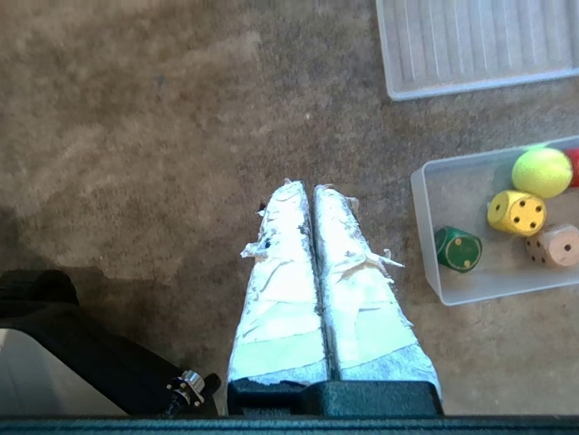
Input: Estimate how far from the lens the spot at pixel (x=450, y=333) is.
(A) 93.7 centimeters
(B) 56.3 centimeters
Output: B
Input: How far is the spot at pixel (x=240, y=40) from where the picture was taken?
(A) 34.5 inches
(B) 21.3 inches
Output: B
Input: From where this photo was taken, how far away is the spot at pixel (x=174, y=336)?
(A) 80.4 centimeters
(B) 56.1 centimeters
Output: B
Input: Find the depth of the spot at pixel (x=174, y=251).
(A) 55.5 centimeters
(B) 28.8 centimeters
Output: A
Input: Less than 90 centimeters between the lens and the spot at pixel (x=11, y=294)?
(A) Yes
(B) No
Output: A
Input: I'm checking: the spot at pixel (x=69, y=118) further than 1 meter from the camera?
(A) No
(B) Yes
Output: A
